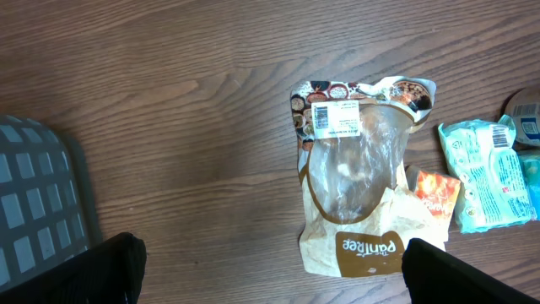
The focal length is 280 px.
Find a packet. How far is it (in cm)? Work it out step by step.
Location: (477, 140)
Endpoints: (475, 120), (496, 226)
Size in the image = √((496 - 475)² + (226 - 120)²) = 108 px
True size ≈ 11.6 cm
Depth = focal length · true size / size in the image = 280 · 11.6 / 108 = 30.1 cm
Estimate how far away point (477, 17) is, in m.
0.305
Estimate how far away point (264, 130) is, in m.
0.323
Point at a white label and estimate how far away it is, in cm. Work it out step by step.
Location: (336, 114)
Endpoints: (313, 120), (358, 118)
Size in the image = √((358 - 313)² + (120 - 118)²) = 45 px
True size ≈ 4.7 cm
Depth = focal length · true size / size in the image = 280 · 4.7 / 45 = 29.2 cm
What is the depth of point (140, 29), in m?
0.319
